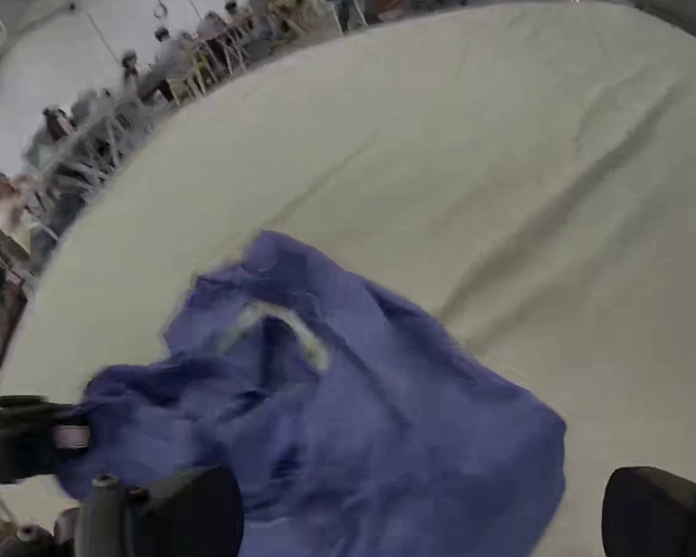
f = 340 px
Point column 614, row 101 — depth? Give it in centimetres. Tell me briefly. Somewhere near 30.4cm.
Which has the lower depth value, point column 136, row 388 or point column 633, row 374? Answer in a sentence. I'd say point column 633, row 374.
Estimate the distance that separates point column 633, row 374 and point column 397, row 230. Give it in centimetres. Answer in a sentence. I get 21.8cm.
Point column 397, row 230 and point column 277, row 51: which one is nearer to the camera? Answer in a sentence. Point column 397, row 230 is nearer.
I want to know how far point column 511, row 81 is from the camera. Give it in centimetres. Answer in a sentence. It's 40.5cm away.
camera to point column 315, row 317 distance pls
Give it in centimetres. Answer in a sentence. It's about 25.7cm away.
